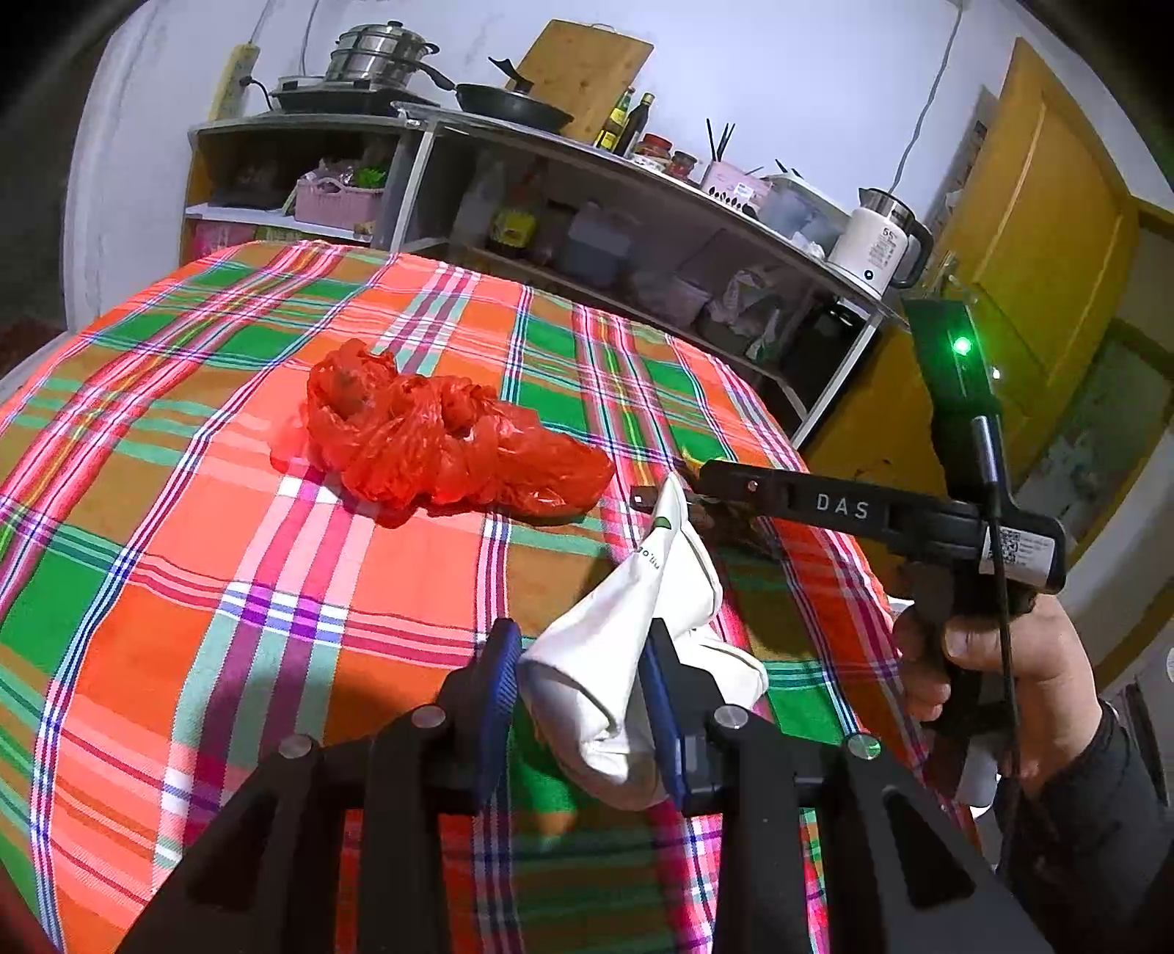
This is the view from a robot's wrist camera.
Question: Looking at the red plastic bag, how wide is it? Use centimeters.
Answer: about 4.4 centimetres

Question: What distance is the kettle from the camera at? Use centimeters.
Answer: about 65.4 centimetres

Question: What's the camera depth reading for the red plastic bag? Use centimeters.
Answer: about 13.5 centimetres

